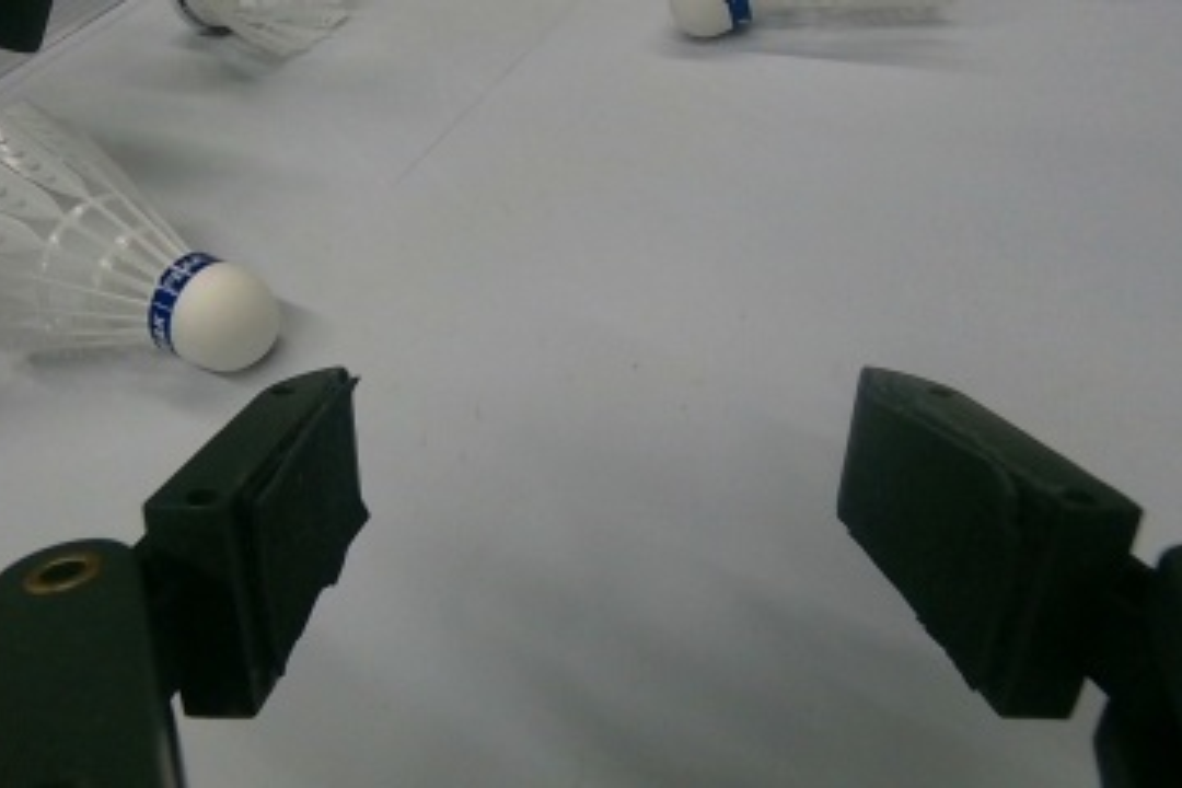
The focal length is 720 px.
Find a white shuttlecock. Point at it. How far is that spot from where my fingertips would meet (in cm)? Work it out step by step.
Where the fingertips would meet: at (600, 435), depth ≈ 11.2 cm
White shuttlecock: at (50, 267), depth ≈ 16.1 cm
Forward = object depth − fingertip depth = 16.1 − 11.2 = 4.9 cm
Right of the fingertips ≈ -12.1 cm
Down from the fingertips ≈ -3.5 cm
Total distance = √(forward² + right² + down²) = √(4.9² + (-12.1)² + (-3.5)²) = 13.5 cm
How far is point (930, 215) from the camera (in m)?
0.166
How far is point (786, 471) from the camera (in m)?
0.132
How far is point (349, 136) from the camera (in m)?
0.237
